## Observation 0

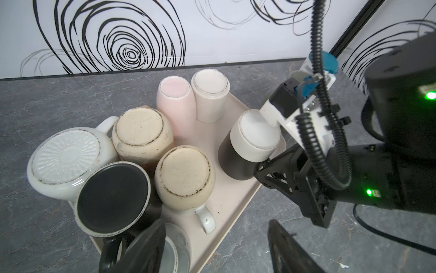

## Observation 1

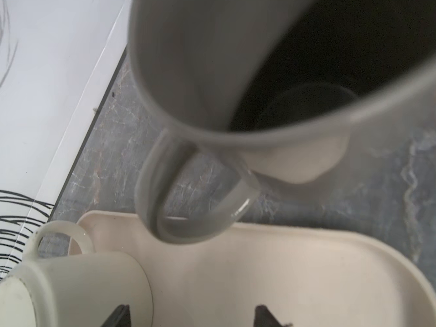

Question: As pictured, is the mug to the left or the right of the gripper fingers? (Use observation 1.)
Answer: Left

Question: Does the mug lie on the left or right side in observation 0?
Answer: Left

